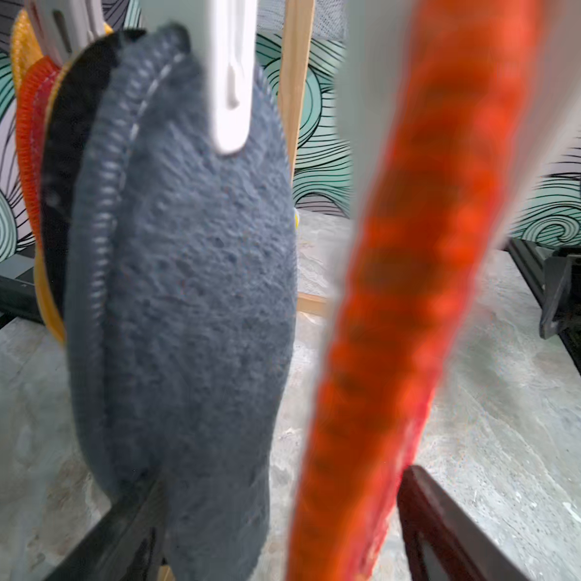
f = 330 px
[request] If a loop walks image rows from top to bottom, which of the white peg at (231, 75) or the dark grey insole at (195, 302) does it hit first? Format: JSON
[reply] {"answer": "the white peg"}
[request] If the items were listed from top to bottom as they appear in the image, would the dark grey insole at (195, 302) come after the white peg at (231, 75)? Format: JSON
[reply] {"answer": "yes"}
